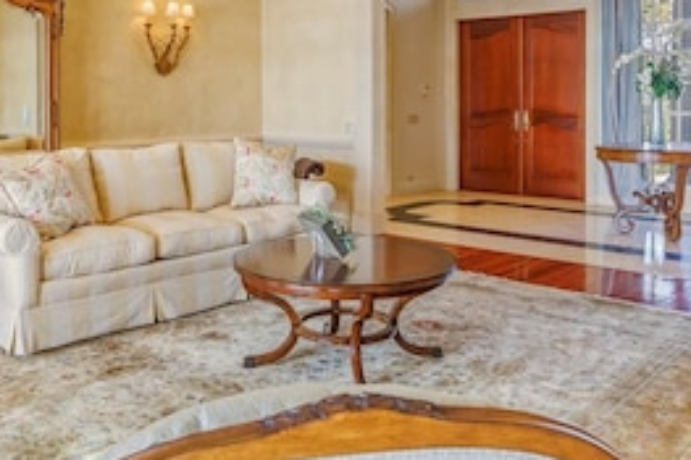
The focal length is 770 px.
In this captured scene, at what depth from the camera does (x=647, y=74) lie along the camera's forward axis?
7199 millimetres

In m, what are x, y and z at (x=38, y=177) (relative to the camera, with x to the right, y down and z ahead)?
(-1.66, -0.29, 4.07)

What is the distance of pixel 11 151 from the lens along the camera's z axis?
5.20 metres

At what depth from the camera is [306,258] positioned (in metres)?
3.64

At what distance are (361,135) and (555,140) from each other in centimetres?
325

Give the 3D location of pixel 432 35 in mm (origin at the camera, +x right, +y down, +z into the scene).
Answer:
(1113, -2529, 9793)

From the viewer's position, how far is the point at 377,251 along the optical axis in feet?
12.6

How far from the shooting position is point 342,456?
2.14ft

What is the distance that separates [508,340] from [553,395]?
2.32ft

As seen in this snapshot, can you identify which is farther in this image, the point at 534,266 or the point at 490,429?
the point at 534,266

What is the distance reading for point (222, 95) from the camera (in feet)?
23.4

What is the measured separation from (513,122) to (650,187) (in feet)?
7.25

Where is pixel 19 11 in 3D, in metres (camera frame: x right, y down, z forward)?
(-2.26, -1.52, 5.14)

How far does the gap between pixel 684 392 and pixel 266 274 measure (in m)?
1.81

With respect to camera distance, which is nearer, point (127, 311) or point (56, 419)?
point (56, 419)

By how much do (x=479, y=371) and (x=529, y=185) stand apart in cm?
610

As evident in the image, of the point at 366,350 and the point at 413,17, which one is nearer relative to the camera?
the point at 366,350

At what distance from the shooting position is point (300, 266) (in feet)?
11.4

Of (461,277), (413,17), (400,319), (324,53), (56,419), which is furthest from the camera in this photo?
(413,17)

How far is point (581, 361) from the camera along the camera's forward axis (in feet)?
12.0

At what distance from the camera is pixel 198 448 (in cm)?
62

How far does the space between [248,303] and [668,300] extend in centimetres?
251

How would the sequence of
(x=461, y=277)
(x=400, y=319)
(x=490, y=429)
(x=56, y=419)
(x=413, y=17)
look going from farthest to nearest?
1. (x=413, y=17)
2. (x=461, y=277)
3. (x=400, y=319)
4. (x=56, y=419)
5. (x=490, y=429)
